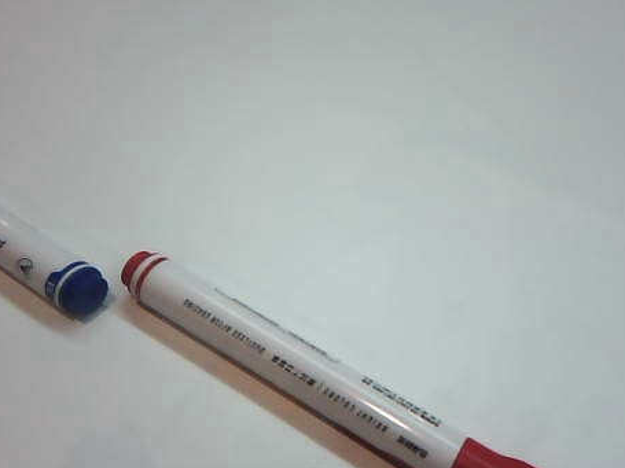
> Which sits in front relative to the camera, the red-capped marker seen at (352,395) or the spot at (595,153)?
That would be the red-capped marker seen at (352,395).
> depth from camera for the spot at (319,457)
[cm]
The spot at (319,457) sits about 16.7 centimetres away.
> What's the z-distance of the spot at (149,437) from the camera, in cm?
Around 17.0 centimetres.
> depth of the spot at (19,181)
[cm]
23.6 centimetres, roughly.
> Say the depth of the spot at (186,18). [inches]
Depth: 12.5 inches.
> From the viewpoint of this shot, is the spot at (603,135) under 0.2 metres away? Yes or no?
no
